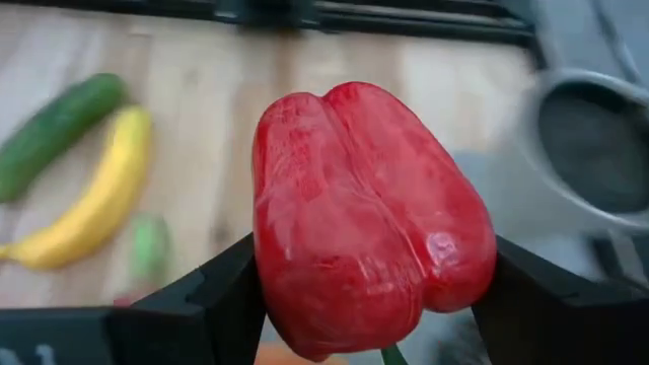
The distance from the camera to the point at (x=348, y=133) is 4.3 inches.
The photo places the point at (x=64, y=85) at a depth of 16.0 inches.
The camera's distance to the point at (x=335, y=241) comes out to 3.4 inches.
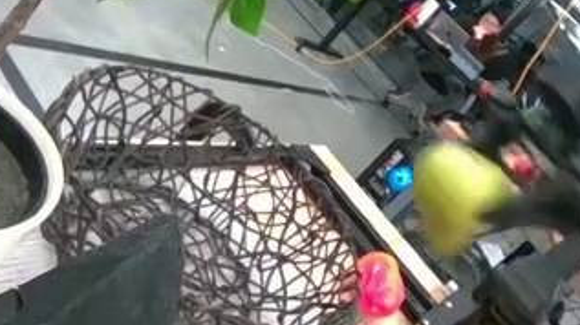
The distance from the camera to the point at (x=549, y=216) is 17.8 inches.
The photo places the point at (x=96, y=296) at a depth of 3.0 inches.
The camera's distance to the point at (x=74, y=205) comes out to 19.2 inches.
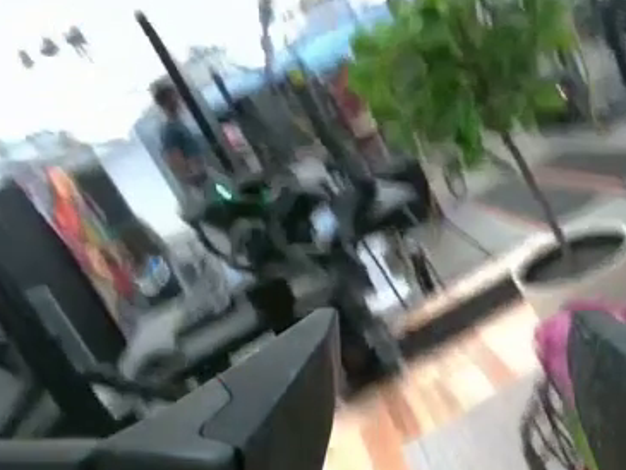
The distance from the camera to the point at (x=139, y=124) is 151.0 inches.
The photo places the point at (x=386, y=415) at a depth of 29.9 inches.
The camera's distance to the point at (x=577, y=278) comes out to 20.8 inches.
